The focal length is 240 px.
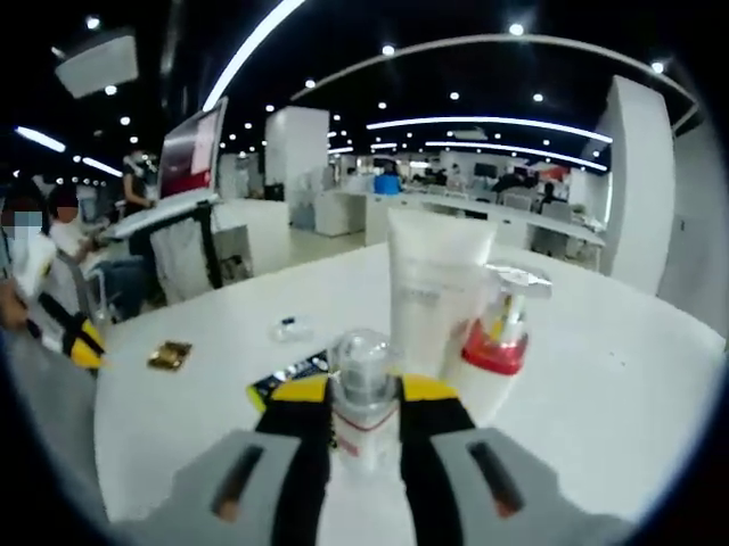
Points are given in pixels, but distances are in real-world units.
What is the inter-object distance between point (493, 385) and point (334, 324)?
26.7 cm

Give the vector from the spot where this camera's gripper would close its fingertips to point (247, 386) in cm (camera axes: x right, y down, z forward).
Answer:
(-14.1, 7.1, 9.1)

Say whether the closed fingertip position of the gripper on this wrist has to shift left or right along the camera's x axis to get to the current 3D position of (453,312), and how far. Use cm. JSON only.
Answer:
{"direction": "right", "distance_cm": 3.8}

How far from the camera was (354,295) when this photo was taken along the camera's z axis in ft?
1.406

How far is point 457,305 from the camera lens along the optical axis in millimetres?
124

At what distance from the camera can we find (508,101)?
283.7 cm

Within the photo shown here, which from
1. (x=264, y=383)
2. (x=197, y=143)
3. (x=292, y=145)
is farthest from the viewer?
(x=292, y=145)

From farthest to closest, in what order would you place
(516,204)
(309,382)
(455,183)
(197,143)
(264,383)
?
(455,183), (516,204), (197,143), (264,383), (309,382)

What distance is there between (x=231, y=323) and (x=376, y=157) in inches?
224.26

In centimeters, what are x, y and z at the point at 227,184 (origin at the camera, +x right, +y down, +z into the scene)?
(-309.0, -195.2, 445.1)

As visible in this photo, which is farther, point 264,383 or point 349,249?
point 349,249

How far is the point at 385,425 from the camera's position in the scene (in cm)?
9.8

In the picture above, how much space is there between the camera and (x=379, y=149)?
5501mm

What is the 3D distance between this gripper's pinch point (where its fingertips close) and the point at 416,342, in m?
0.024

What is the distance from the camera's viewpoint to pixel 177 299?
140.3 centimetres

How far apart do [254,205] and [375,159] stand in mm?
4035

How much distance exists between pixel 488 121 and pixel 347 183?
139.72 inches

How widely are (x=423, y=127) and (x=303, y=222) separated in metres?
3.844

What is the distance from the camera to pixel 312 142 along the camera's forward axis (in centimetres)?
425.4

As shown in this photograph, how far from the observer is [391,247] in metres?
0.138

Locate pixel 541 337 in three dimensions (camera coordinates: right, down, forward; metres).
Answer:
(0.278, 0.103, 0.290)

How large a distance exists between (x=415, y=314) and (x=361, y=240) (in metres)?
3.499

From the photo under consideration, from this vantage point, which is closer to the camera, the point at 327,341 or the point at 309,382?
the point at 309,382

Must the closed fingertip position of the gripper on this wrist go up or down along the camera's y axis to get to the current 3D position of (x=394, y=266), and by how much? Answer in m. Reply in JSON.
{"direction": "up", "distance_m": 0.058}

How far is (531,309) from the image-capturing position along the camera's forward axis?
36.7 cm

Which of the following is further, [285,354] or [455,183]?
[455,183]

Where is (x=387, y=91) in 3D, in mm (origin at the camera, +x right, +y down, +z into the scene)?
(428, -3417, 3559)
